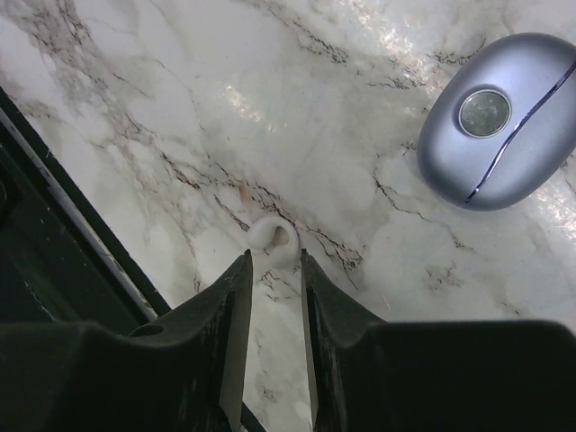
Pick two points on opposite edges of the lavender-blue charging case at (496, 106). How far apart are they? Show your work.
Physical size ≈ 5.8 cm
Opposite edges: (496, 41), (496, 209)
Size in pixels = 209 - 41 = 168 px
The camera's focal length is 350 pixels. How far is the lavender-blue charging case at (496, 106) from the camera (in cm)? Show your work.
Distance from the camera = focal length * physical size / size in pixels = 350 * 5.8 / 168 = 12.1 cm
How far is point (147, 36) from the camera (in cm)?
19.0
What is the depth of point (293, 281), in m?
0.188
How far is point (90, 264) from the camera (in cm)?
24.2
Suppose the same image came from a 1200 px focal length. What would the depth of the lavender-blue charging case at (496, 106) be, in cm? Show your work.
Distance from the camera = focal length * physical size / size in pixels = 1200 * 5.8 / 168 = 41.4 cm
